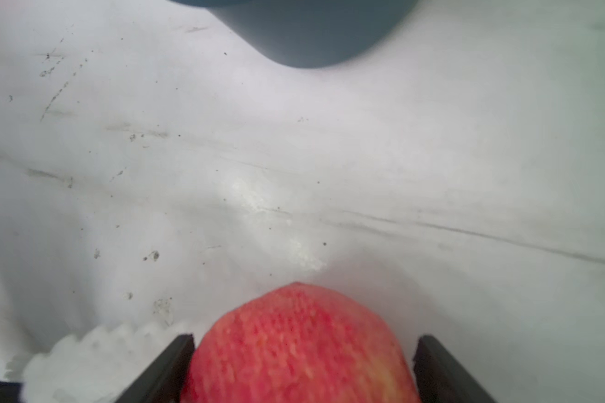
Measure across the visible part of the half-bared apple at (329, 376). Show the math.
True size ≈ 5.8 cm
Edges: (186, 376), (411, 376)
Apparent size = 411 - 186 = 225 px
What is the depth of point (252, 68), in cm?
13.9
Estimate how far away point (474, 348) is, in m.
0.10
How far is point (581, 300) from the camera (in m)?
0.09
